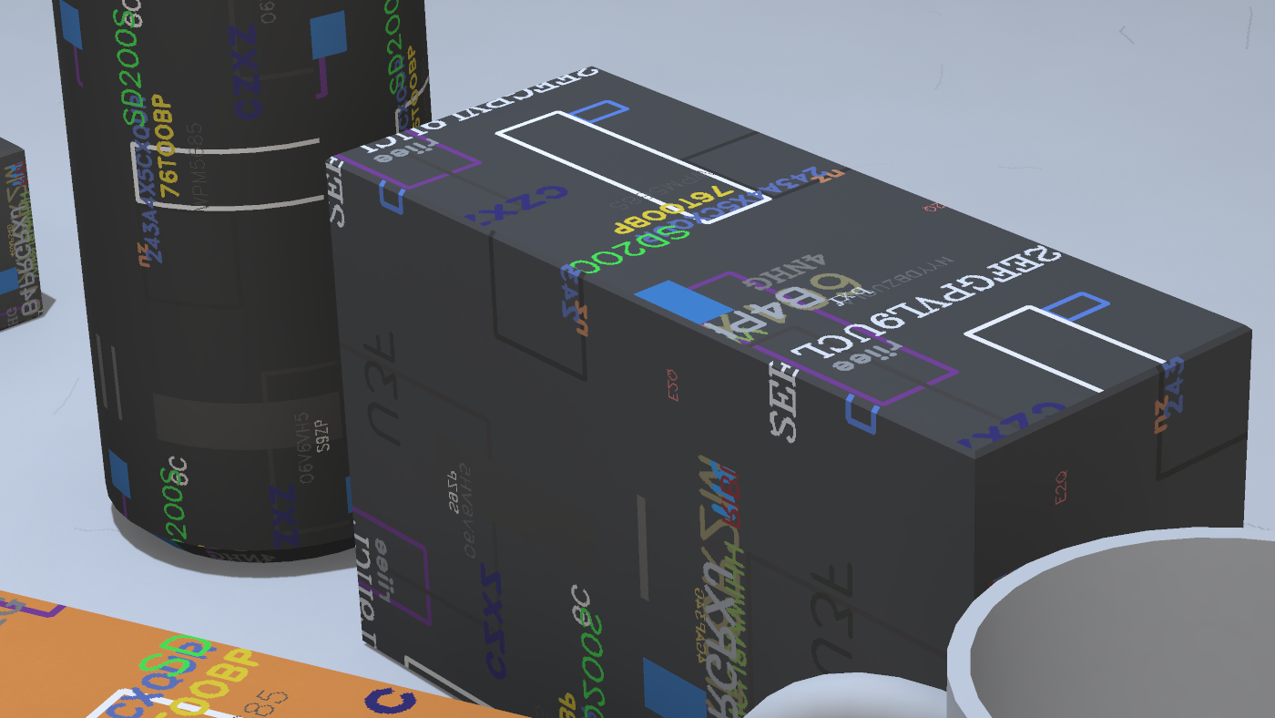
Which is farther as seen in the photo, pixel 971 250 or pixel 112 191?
pixel 112 191

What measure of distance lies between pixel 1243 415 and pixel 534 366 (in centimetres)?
11.5

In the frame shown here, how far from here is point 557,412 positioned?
0.586 meters

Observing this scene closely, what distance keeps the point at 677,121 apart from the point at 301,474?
10.4cm

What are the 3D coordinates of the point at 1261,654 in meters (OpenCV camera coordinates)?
(0.087, 0.041, 0.506)

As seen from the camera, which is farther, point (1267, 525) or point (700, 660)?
point (1267, 525)

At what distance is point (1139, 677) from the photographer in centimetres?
50.8

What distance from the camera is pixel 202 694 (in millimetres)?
595

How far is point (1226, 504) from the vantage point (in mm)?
554

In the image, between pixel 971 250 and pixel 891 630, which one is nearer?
pixel 891 630

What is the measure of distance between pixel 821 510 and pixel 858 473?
12 millimetres

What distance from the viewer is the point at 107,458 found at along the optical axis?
692 mm

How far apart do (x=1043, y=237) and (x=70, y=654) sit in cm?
28.2

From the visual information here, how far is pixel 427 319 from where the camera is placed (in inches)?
23.87

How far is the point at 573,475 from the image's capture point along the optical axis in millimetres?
588

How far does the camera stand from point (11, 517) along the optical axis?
70.5 centimetres

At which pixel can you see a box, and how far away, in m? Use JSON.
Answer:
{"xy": [727, 407], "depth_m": 0.550}

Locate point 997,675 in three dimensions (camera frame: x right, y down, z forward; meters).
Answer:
(0.049, 0.043, 0.490)
